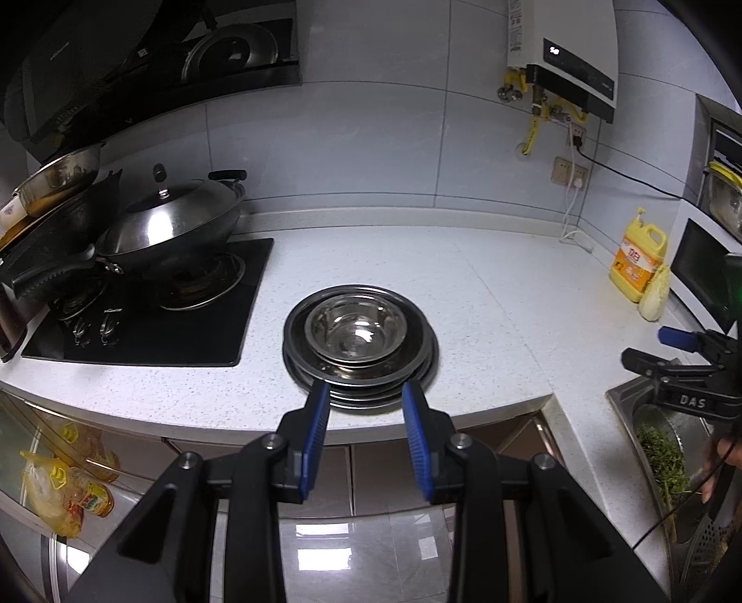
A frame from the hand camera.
**Question:** Where would the wok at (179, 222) land, top or bottom, once the image is given a quarter-turn clockwise?
**Answer:** Top

**Question:** Would a gripper entering from the right border of the photo reach the wok sooner than one entering from the left border?
**Answer:** No

